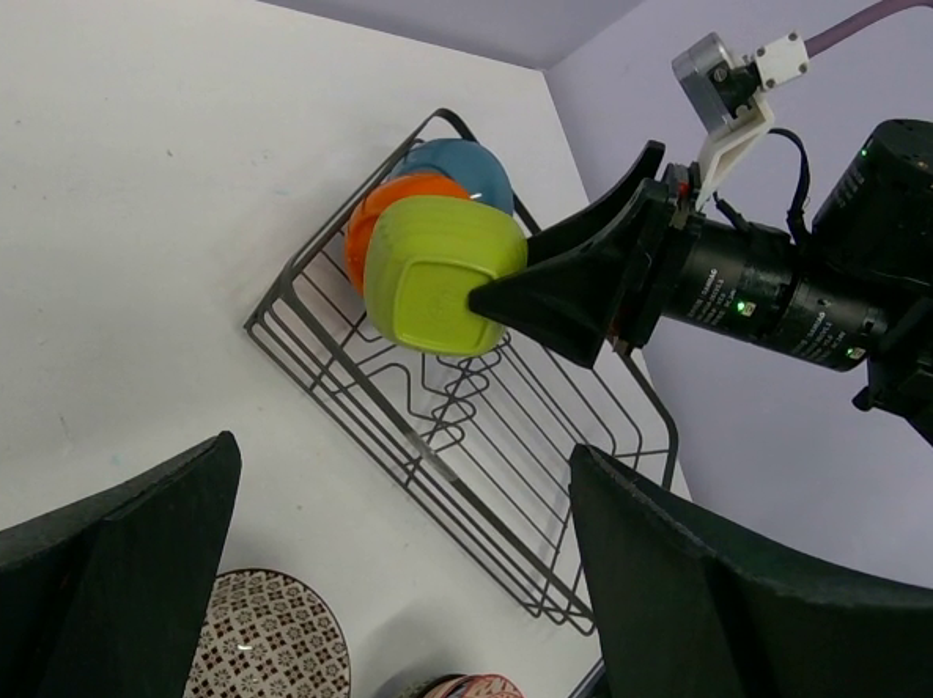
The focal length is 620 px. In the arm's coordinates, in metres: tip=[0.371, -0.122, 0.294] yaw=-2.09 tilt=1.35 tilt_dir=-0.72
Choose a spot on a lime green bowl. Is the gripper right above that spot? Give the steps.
Lime green bowl: at (438, 247)
Going straight down, the gripper lands at: (83, 550)
Gap right in the picture ≈ 0.105 m
Gap up in the picture ≈ 0.161 m
Picture right, in the arm's axes = (cos(yaw), sin(yaw)) = (cos(-2.09), sin(-2.09)) = (-0.496, -0.868)
Picture up, in the arm's axes = (-sin(yaw), cos(yaw)) = (0.868, -0.496)
Move = gap right * picture right + gap up * picture up = 0.105 * (-0.496, -0.868) + 0.161 * (0.868, -0.496) = (0.088, -0.171) m
New position = tip + move = (0.371, -0.122) + (0.088, -0.171) = (0.459, -0.293) m
Distance to move = sqrt(0.088^2 + (-0.171)^2) = 0.192 m
Lined up (within 0.02 m)? 0.192 >= 0.02, so no
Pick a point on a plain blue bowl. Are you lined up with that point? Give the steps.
Plain blue bowl: at (463, 161)
Going straight down, the gripper lands at: (83, 550)
Gap right in the picture ≈ 0.169 m
Gap up in the picture ≈ 0.292 m
Picture right, in the arm's axes = (cos(yaw), sin(yaw)) = (cos(-2.09), sin(-2.09)) = (-0.496, -0.868)
Picture up, in the arm's axes = (-sin(yaw), cos(yaw)) = (0.868, -0.496)
Move = gap right * picture right + gap up * picture up = 0.169 * (-0.496, -0.868) + 0.292 * (0.868, -0.496) = (0.170, -0.292) m
New position = tip + move = (0.371, -0.122) + (0.170, -0.292) = (0.541, -0.414) m
Distance to move = sqrt(0.170^2 + (-0.292)^2) = 0.338 m
Lined up (within 0.02 m)? 0.338 >= 0.02, so no
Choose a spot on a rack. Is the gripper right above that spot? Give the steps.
Rack: at (477, 436)
Going straight down, the gripper lands at: (83, 550)
Gap right in the picture ≈ 0.317 m
Gap up in the picture ≈ 0.137 m
Picture right, in the arm's axes = (cos(yaw), sin(yaw)) = (cos(-2.09), sin(-2.09)) = (-0.496, -0.868)
Picture up, in the arm's axes = (-sin(yaw), cos(yaw)) = (0.868, -0.496)
Move = gap right * picture right + gap up * picture up = 0.317 * (-0.496, -0.868) + 0.137 * (0.868, -0.496) = (-0.038, -0.343) m
New position = tip + move = (0.371, -0.122) + (-0.038, -0.343) = (0.333, -0.465) m
Distance to move = sqrt((-0.038)^2 + (-0.343)^2) = 0.345 m
Lined up (within 0.02 m)? 0.345 >= 0.02, so no
